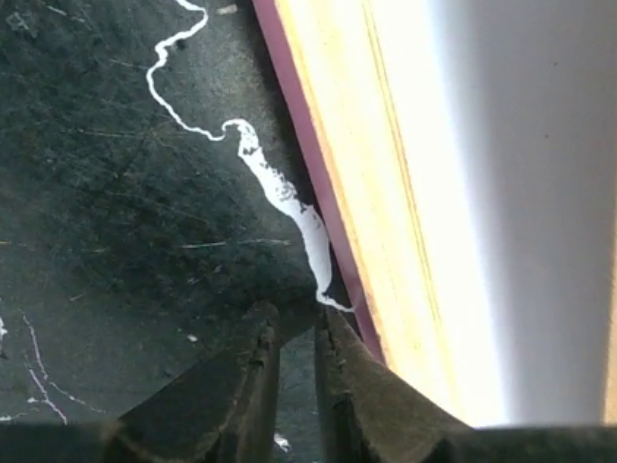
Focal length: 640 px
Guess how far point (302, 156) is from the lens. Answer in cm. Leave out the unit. 13.3
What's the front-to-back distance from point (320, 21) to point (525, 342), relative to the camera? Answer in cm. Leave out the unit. 5.5
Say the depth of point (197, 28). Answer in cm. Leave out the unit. 11.5
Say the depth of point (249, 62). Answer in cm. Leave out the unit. 12.0
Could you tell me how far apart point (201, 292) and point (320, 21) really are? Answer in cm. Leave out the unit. 6.3
